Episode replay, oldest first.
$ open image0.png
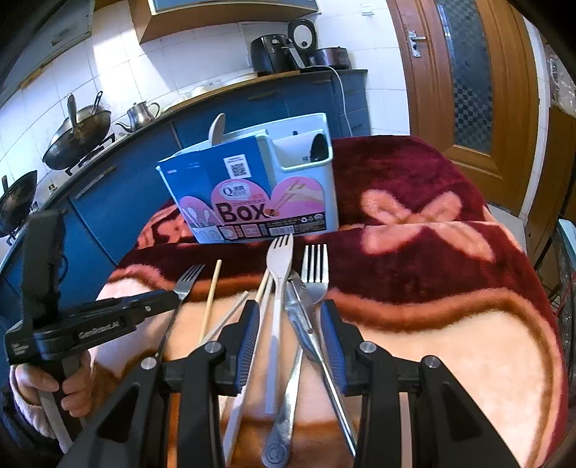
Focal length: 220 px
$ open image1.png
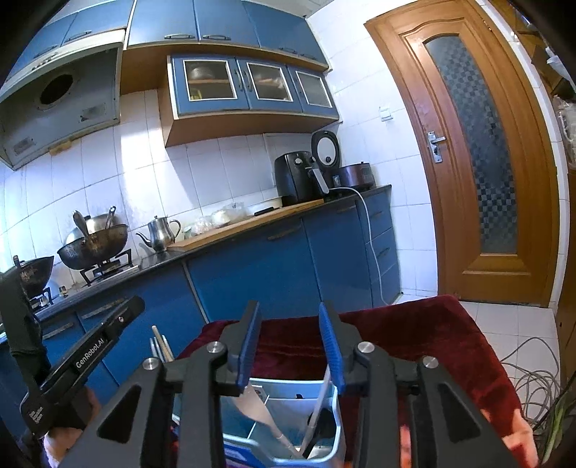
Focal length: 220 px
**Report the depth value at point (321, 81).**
The camera is 121.6 centimetres from point (321, 81).

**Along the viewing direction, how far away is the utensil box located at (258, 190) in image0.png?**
The camera is 19.9 centimetres from the utensil box located at (258, 190) in image0.png.

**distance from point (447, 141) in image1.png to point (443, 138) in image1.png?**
Close to 3.3 centimetres.

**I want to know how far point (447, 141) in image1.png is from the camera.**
Its depth is about 85.4 centimetres.

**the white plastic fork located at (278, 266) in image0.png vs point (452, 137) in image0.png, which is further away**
I'd go with point (452, 137) in image0.png.

